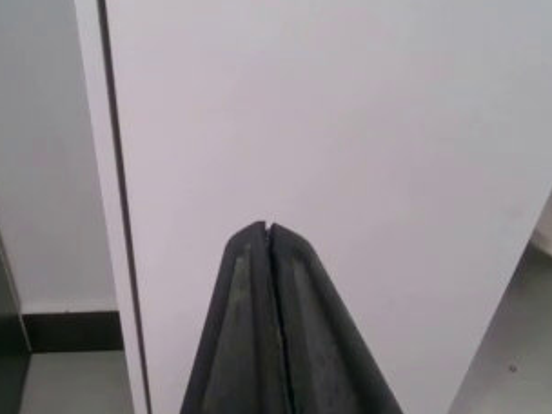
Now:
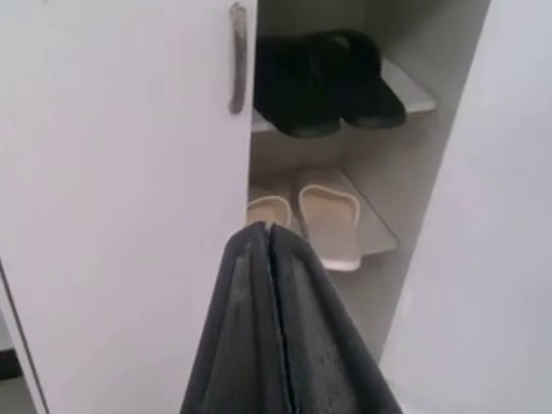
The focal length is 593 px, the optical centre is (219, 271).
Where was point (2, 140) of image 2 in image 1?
out of view
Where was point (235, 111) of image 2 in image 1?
out of view
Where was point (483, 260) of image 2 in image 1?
out of view
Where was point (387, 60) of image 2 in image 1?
out of view
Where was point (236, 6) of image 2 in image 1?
out of view
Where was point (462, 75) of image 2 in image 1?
out of view
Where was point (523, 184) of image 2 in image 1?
out of view
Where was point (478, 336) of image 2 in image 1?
out of view
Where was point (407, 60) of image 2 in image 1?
out of view
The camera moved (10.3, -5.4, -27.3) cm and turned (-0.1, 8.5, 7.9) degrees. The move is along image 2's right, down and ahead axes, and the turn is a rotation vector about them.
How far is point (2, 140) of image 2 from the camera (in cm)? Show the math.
Same point in image 1: out of view, so can't triangulate
Depth by eye ≈ 47.5 cm
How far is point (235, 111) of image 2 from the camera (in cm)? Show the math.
Same point in image 1: out of view, so can't triangulate
Depth by eye ≈ 51.6 cm
